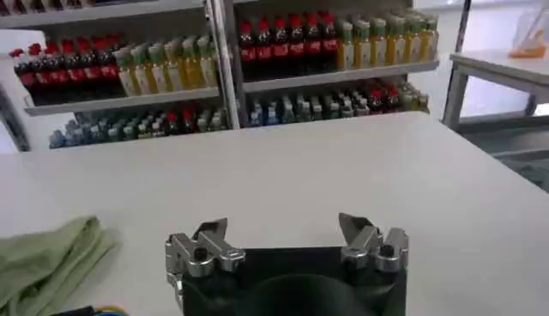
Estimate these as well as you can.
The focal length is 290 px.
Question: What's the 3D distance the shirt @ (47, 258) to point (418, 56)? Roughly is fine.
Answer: I get 142 cm.

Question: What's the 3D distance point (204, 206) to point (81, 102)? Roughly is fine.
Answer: I get 119 cm.

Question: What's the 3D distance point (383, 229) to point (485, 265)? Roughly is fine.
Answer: I get 10 cm.

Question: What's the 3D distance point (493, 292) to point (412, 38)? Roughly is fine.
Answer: I get 124 cm.

